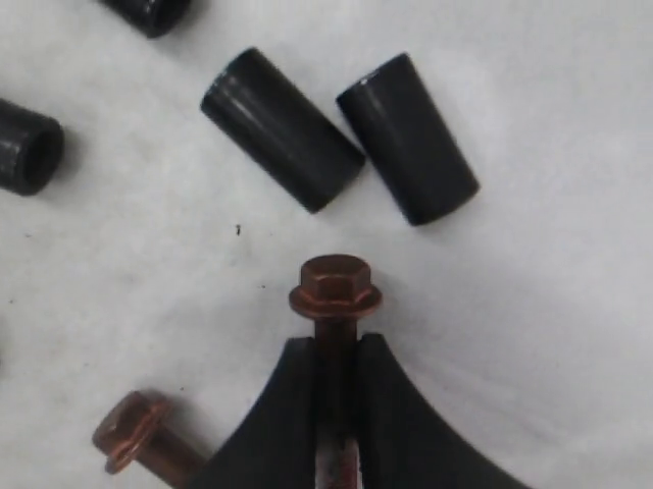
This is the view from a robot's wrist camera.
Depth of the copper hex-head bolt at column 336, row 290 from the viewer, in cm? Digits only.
10.2
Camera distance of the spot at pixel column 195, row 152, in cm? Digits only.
13.3
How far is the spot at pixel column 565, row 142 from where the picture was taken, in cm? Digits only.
13.2
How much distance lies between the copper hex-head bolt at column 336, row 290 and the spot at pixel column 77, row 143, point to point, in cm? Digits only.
8.2
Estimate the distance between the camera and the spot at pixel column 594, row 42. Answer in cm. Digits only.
12.6
